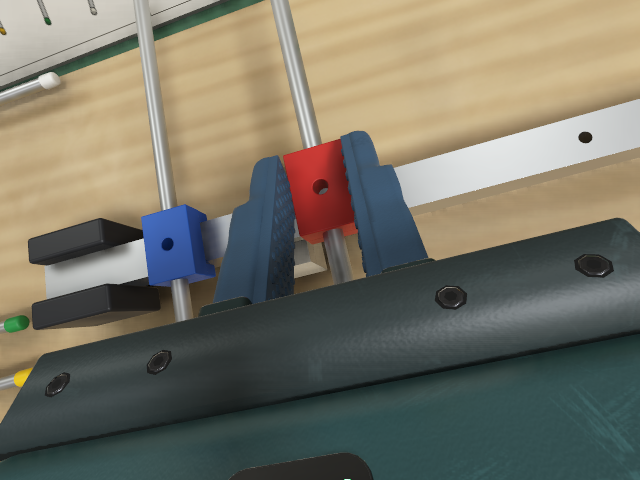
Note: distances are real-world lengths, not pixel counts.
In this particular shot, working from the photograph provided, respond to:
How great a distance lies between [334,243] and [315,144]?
0.04m

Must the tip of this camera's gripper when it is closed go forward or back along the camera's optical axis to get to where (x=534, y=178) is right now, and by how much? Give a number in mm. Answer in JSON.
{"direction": "forward", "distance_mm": 20}

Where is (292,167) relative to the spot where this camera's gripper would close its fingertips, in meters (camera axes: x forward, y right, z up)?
(0.001, -0.009, 0.000)

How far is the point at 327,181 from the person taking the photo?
14.7 centimetres

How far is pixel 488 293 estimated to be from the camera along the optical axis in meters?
0.06

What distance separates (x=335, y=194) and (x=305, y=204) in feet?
0.04

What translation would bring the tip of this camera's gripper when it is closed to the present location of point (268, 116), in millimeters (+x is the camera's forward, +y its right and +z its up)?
(100, -32, 52)

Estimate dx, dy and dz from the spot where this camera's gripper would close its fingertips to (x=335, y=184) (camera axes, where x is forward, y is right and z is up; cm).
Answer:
(-0.4, 0.7, -0.7)

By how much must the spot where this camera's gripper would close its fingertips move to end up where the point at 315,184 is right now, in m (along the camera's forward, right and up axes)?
(0.000, 0.000, -0.007)

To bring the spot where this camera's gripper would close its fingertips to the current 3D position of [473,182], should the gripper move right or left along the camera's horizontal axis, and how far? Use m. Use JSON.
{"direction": "right", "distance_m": 0.069}

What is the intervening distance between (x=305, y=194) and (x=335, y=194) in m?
0.01

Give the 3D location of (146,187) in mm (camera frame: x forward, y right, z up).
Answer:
(260, -118, 36)

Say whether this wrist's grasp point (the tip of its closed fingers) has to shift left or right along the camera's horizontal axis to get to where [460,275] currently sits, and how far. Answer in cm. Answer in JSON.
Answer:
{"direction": "right", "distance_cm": 2.4}

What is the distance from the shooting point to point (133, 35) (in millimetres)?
297

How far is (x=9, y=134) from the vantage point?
0.29 meters

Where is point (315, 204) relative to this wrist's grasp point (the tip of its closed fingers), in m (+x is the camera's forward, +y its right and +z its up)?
(-0.004, 0.000, -0.015)

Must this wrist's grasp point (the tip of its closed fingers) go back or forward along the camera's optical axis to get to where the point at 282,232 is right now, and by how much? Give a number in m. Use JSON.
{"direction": "back", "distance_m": 0.031}

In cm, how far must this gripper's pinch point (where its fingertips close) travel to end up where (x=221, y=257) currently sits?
7.0

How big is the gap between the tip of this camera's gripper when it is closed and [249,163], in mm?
109

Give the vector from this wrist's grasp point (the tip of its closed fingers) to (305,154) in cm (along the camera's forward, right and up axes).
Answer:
(0.1, -0.4, 0.5)
